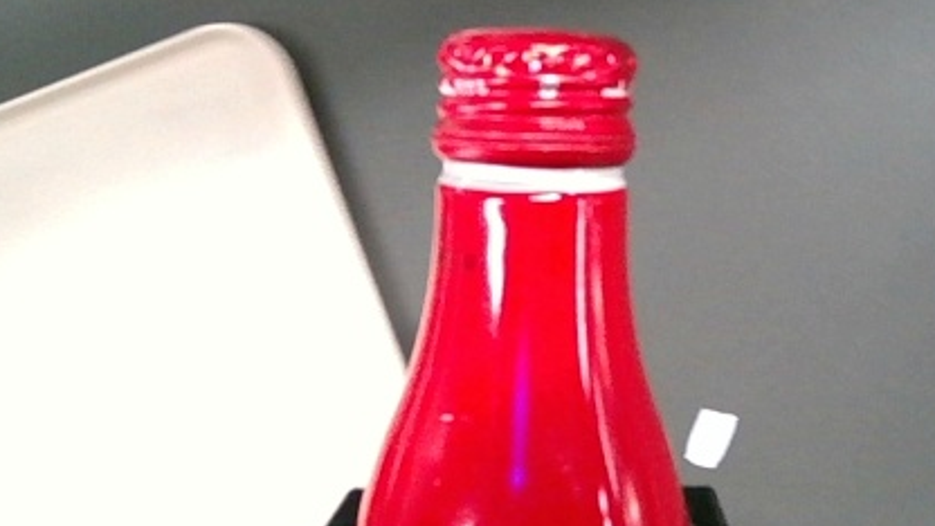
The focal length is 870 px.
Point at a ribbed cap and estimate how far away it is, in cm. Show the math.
Position in the image: (536, 97)
Endpoints: (441, 92), (630, 103)
Span in pixels = √((630 − 441)² + (103 − 92)²) = 189 px
Actual span ≈ 2.5 cm
Depth = focal length × actual span / span in pixels = 870 × 2.5 / 189 = 11.5 cm
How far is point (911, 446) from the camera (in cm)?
43.6
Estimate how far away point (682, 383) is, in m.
0.436
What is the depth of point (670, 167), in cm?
42.7
